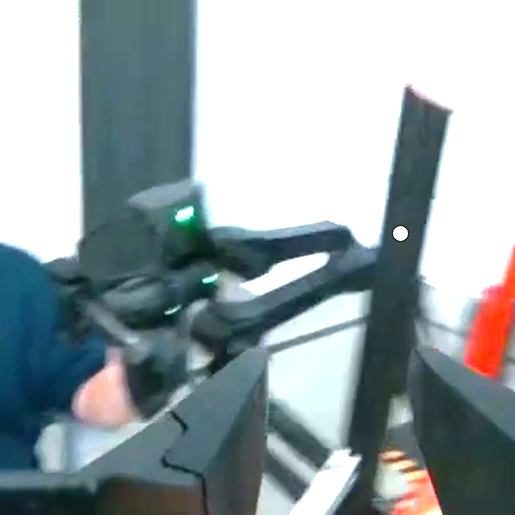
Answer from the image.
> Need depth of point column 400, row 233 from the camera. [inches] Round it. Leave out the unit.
15
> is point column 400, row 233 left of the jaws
no
